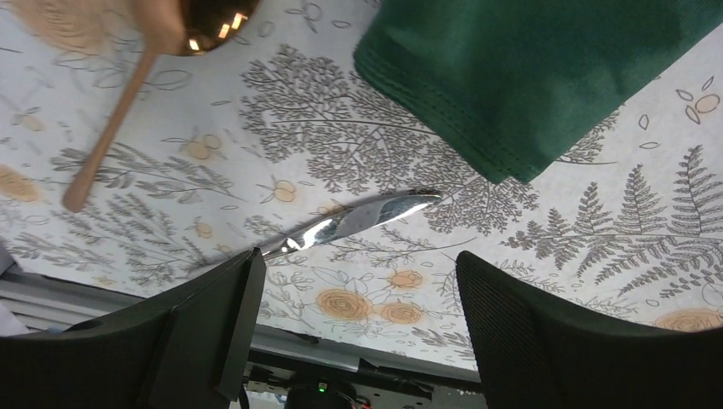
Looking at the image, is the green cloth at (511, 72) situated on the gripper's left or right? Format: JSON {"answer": "right"}
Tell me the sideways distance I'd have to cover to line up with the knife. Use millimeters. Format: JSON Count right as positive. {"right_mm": 15}
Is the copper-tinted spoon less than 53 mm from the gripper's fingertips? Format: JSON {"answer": false}
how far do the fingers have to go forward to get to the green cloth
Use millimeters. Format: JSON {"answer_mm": 27}
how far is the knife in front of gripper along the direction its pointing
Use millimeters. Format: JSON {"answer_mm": 40}
